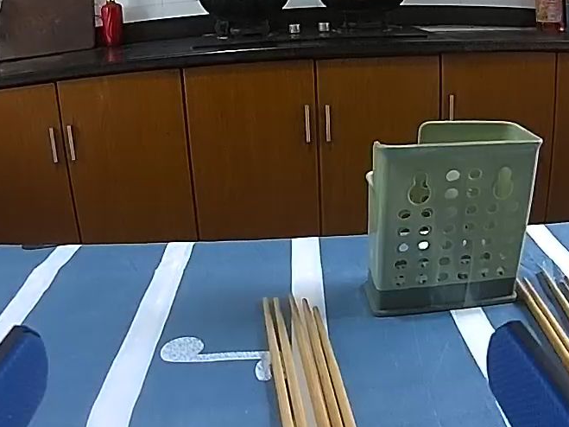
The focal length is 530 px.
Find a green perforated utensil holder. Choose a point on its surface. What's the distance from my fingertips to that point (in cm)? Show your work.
Where the fingertips would meet: at (269, 322), depth ~ 13.1 cm
Green perforated utensil holder: at (446, 199), depth ~ 38.0 cm
Ahead = object depth - fingertip depth = 38.0 - 13.1 = 24.9 cm
Right of the fingertips ~ 13.1 cm
Down from the fingertips ~ -2.3 cm
Straight-line distance = sqrt(ahead**2 + right**2 + down**2) = sqrt(24.9**2 + 13.1**2 + (-2.3)**2) = 28.2 cm
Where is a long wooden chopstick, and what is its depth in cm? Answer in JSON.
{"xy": [288, 359], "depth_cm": 36.1}
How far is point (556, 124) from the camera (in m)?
1.551
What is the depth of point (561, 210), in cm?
165.0
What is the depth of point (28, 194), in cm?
155.3
